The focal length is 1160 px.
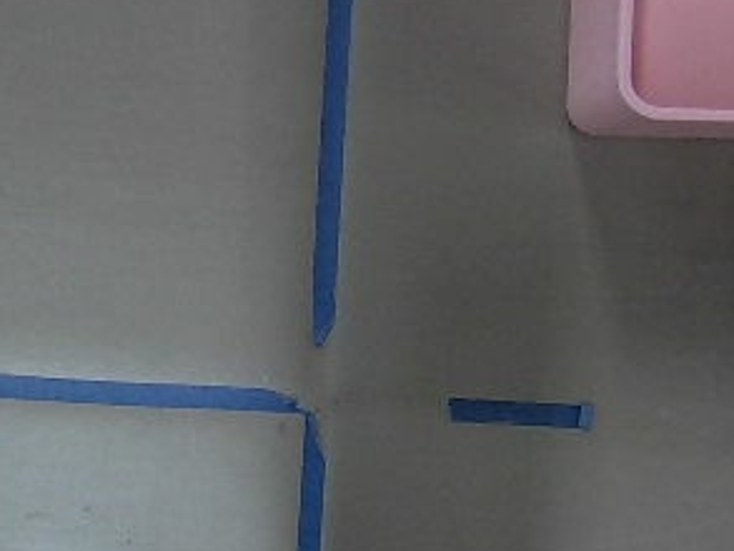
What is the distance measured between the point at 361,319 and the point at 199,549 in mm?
121

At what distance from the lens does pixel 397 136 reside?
49.6 centimetres

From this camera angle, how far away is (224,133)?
48.9 centimetres

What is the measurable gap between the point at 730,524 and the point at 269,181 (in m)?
0.245

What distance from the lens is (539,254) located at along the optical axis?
500 millimetres

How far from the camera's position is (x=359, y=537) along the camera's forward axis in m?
0.491

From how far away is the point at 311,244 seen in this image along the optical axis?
0.492 m

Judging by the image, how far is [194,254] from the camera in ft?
1.599

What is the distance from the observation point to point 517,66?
0.500 m

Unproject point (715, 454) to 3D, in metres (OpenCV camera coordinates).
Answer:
(0.148, 0.077, 0.505)

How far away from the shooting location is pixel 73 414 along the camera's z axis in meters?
0.482

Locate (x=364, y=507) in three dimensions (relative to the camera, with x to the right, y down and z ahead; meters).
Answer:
(-0.001, 0.099, 0.492)

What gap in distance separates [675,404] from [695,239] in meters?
0.070

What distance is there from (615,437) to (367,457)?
10.6 centimetres

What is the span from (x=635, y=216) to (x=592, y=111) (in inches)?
2.47

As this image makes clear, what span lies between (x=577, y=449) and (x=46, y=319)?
23.2cm

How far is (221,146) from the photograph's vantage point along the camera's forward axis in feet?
1.605

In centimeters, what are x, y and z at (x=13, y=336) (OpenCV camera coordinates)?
(-14.9, 2.5, 48.0)
